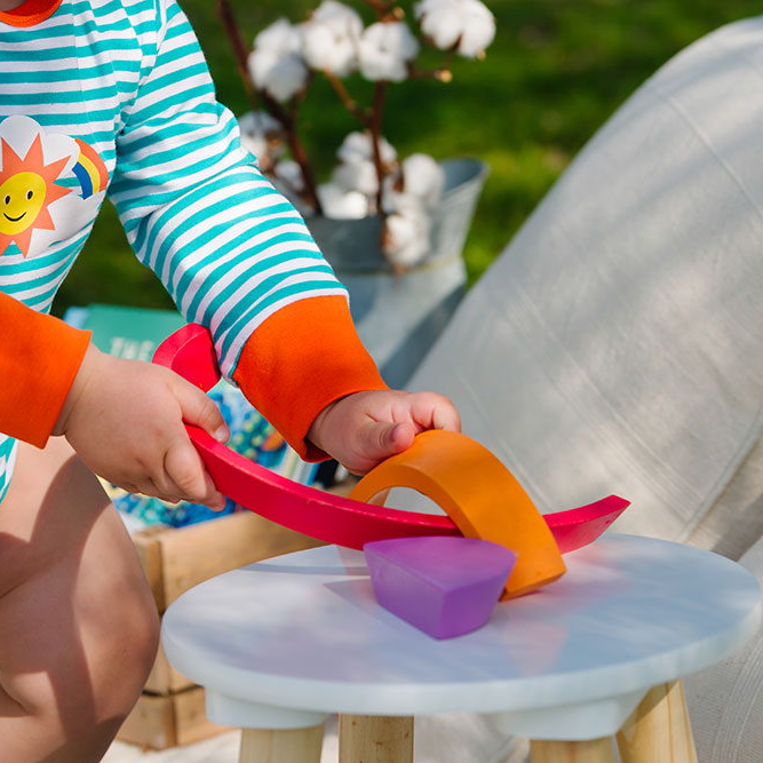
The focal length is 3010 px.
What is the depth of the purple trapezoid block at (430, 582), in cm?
135.1
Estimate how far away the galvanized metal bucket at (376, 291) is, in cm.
233.4
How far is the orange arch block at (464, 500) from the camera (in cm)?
140.0
